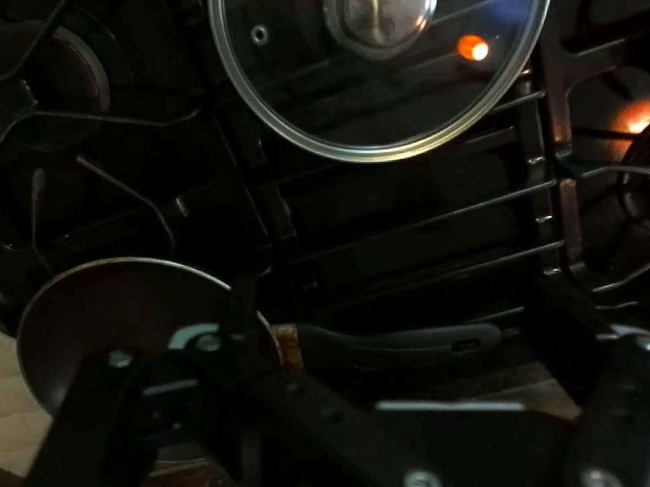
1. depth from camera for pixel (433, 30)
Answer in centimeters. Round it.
31 cm
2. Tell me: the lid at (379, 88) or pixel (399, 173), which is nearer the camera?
The lid at (379, 88)
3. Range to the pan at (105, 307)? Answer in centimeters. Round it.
38 cm
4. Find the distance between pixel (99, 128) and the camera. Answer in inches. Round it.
14 in
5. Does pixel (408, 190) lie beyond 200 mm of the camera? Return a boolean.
True
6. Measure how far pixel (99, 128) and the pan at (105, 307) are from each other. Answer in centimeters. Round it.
14 cm
